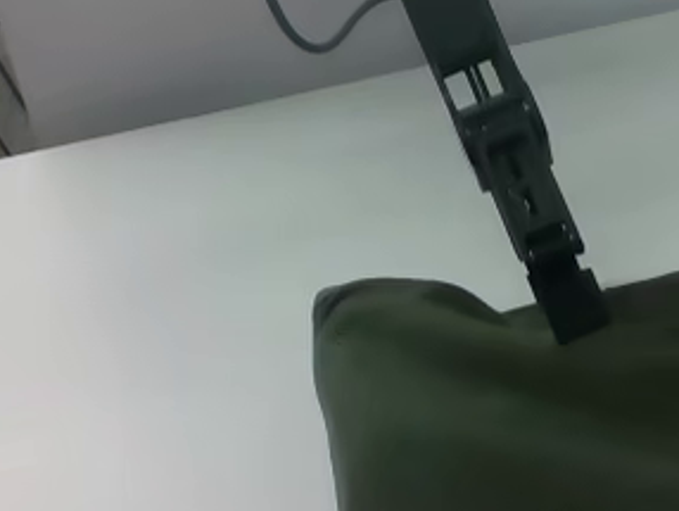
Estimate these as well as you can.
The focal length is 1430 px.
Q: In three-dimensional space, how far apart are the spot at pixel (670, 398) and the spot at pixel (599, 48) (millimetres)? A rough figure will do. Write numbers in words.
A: Three hundred sixty-eight millimetres
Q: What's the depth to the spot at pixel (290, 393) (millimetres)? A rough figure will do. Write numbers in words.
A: Five hundred seven millimetres
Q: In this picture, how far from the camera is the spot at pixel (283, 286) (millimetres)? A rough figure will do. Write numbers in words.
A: Five hundred eighty-four millimetres
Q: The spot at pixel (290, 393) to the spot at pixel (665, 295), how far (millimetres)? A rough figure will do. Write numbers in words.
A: One hundred thirty-four millimetres
